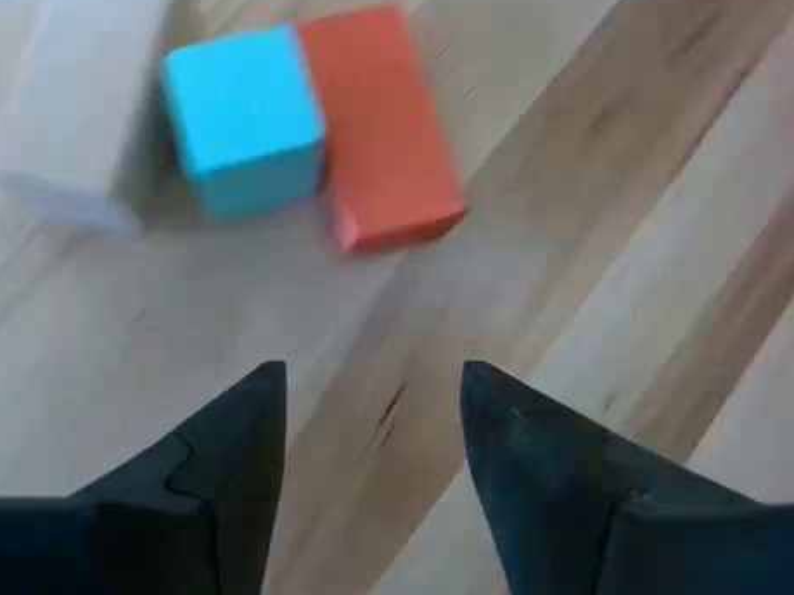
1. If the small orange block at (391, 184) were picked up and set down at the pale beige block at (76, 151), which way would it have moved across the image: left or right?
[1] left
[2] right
1
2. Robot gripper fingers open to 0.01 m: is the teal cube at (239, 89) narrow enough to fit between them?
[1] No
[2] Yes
1
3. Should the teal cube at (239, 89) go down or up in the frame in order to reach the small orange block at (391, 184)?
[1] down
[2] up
1
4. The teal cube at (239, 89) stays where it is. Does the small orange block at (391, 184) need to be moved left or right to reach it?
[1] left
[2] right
1
